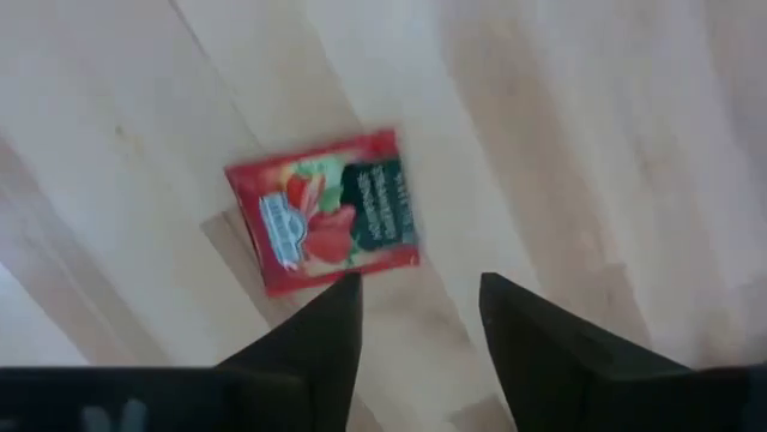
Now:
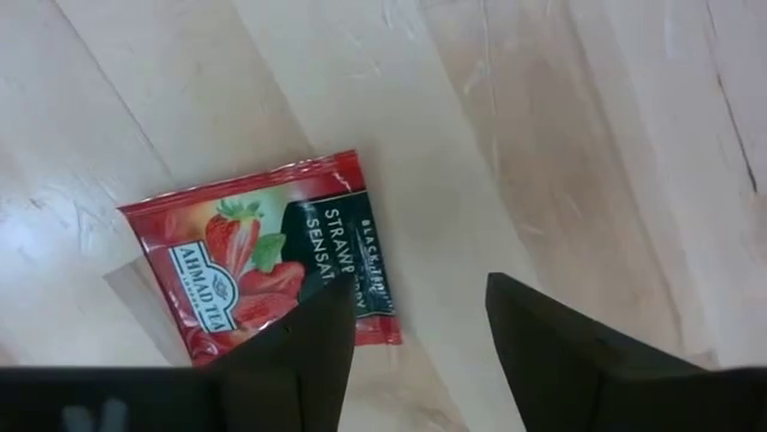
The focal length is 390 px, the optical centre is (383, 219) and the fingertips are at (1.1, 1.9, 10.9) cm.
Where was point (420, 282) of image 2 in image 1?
[434, 218]
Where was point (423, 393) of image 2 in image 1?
[434, 301]
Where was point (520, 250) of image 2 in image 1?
[499, 194]
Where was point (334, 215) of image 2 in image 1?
[377, 172]
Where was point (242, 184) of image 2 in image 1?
[313, 151]
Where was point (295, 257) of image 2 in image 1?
[349, 202]
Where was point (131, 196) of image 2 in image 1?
[229, 161]
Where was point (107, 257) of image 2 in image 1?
[205, 208]
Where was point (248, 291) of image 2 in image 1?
[315, 228]
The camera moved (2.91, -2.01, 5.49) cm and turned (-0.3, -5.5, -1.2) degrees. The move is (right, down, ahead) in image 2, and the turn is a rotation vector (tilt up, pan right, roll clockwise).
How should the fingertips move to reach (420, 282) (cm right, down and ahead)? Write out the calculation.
Match in image 1: (434, 218)
Lens distortion: small
With the camera's turn undone = (434, 218) rotated by (0.3, 5.5, 1.2) degrees = (473, 217)
Disparity in y = 217 - 282 = -65 px
Pixels from centre = 217 - 219 = -2 px
Depth = (focal length * move down - pixels from centre * move ahead) / disparity = (390 * (-2.01) - (-2) * 5.49) / (-65) = (-783.9 - (-10.98)) / (-65) = -772.92 / (-65) = 11.9 cm
Right of the camera = (x - centre x) * depth / focal length = (420 - 383) * 11.9 / 390 = 1.1 cm
Down from the camera = (y - centre y) * depth / focal length = (282 - 219) * 11.9 / 390 = 1.9 cm
Offset = (right, down, depth) - fingertips = (1.1, 1.9, 11.9) - (1.1, 1.9, 10.9) = (0.0, 0.0, 1.0) cm
Between the fingers? maybe
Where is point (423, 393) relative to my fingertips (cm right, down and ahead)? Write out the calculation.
Match in image 1: (434, 301)
Lens distortion: small
With the camera's turn undone = (434, 301) rotated by (0.3, 5.5, 1.2) degrees = (471, 302)
Disparity in y = 302 - 393 = -91 px
Pixels from centre = 302 - 219 = 83 px
Depth = (focal length * move down - pixels from centre * move ahead) / disparity = (390 * (-2.01) - 83 * 5.49) / (-91) = (-783.9 - 455.67) / (-91) = -1239.57 / (-91) = 13.6 cm
Right of the camera = (x - centre x) * depth / focal length = (423 - 383) * 13.6 / 390 = 1.4 cm
Down from the camera = (y - centre y) * depth / focal length = (393 - 219) * 13.6 / 390 = 6.1 cm
Offset = (right, down, depth) - fingertips = (1.4, 6.1, 13.6) - (1.1, 1.9, 10.9) = (0.3, 4.2, 2.7) cm
Between the fingers? no
